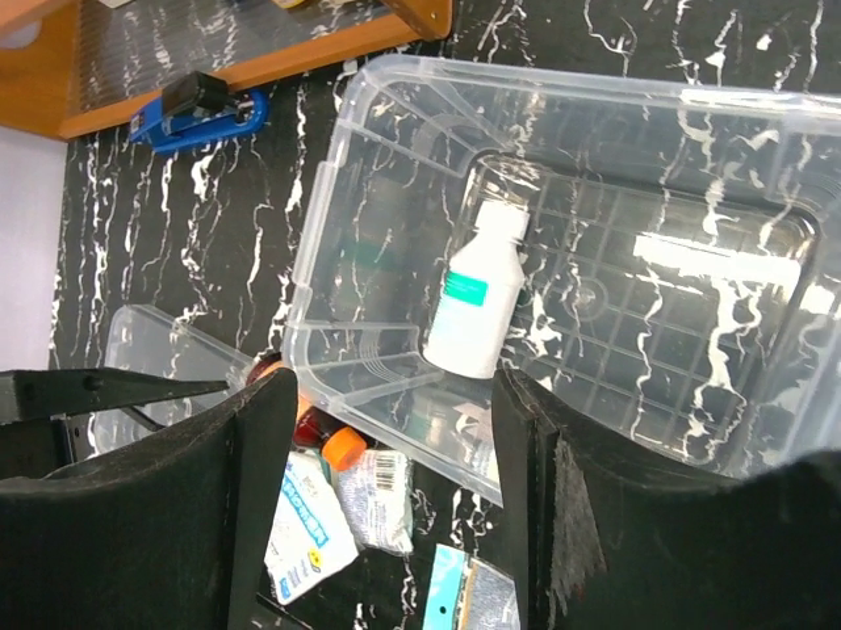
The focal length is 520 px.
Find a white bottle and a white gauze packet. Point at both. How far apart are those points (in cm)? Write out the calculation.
White bottle: at (482, 281), depth ≈ 29.1 cm
White gauze packet: at (375, 488), depth ≈ 36.4 cm
Difference across the image ≈ 15.6 cm
Depth difference = 36.4 - 29.1 = 7.3 cm
Straight-line distance = sqrt(difference across the image^2 + depth difference^2) = sqrt(15.6^2 + 7.3^2) = 17.2 cm
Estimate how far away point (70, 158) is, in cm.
60.4
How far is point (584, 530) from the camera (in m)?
0.07
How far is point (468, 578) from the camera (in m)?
0.34
